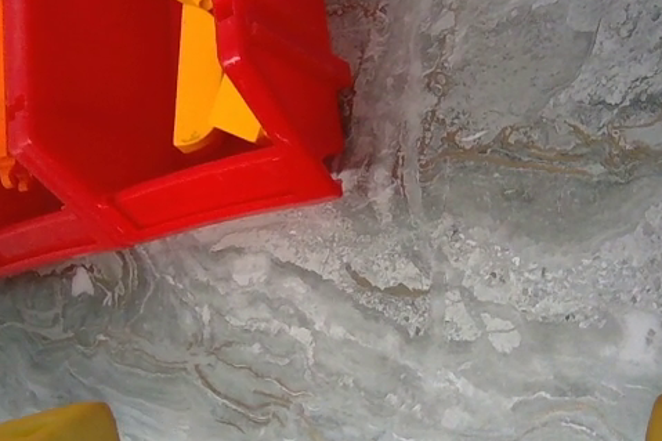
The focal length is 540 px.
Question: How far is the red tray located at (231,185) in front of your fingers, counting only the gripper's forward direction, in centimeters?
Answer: 13.3 centimeters

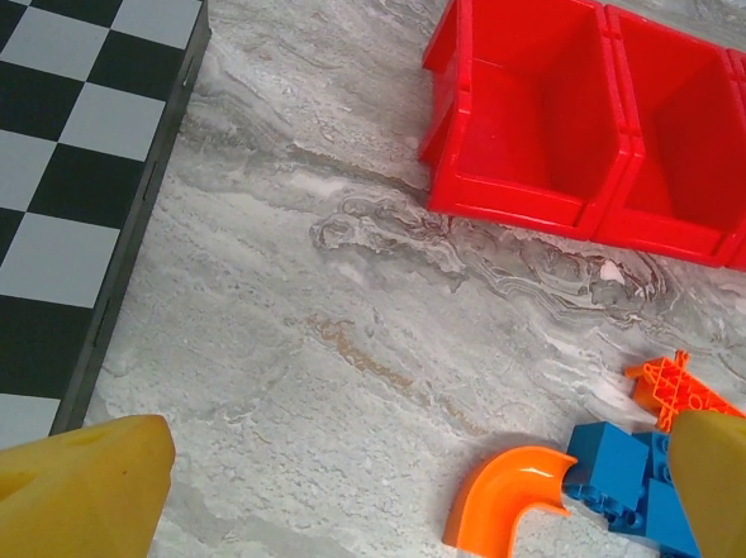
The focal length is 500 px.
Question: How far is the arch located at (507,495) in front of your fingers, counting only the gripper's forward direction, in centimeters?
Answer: 12.2 centimeters

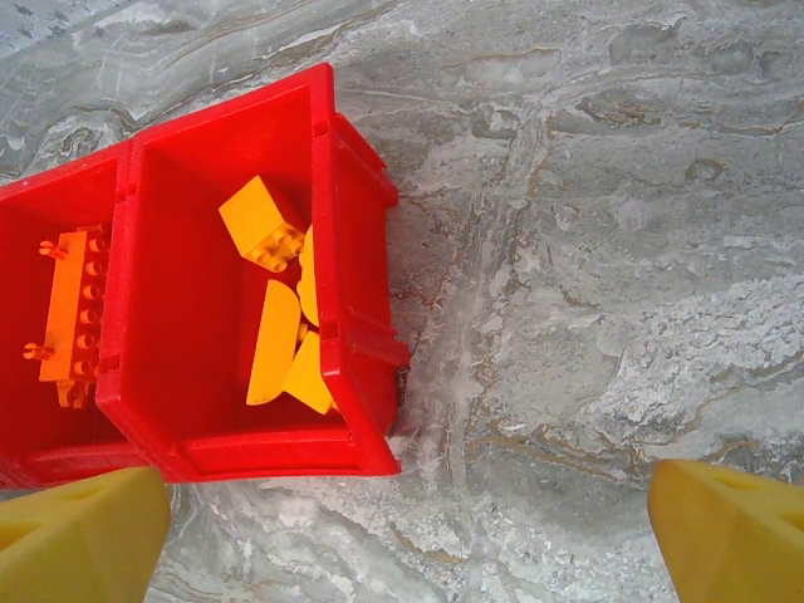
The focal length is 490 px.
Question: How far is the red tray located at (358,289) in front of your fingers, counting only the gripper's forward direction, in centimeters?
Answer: 13.4 centimeters

